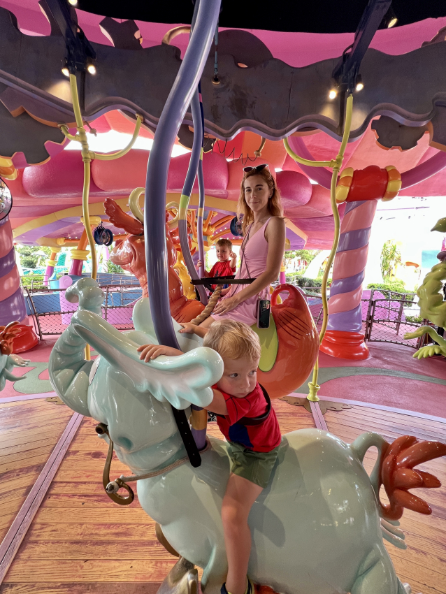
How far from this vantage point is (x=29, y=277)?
11.6 metres

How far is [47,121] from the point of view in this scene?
145 centimetres

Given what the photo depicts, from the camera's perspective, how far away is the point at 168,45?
133cm

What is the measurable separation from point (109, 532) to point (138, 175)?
3.58 m

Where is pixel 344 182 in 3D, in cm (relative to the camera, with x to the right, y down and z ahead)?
(107, -101, 272)

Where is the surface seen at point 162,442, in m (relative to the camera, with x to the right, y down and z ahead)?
(-0.12, 0.28, 0.59)

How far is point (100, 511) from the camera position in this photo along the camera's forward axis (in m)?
1.18

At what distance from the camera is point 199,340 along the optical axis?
627 millimetres

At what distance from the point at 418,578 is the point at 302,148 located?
2637mm

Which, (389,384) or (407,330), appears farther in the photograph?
(407,330)

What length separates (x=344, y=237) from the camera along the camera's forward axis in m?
3.45

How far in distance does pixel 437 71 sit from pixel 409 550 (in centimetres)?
193

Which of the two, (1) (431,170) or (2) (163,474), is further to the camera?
(1) (431,170)

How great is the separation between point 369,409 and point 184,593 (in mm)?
1920

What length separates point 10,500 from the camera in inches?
48.9

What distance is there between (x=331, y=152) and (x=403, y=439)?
4042mm

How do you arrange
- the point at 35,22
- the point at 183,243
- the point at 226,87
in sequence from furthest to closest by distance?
1. the point at 35,22
2. the point at 226,87
3. the point at 183,243

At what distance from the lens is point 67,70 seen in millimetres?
1286

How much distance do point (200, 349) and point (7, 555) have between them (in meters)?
1.16

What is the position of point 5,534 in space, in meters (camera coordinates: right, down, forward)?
(-0.75, 0.82, 1.06)

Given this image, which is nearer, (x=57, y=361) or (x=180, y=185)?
(x=57, y=361)

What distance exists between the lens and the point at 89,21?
2.17m

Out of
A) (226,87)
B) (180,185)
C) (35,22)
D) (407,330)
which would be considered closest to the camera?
(226,87)
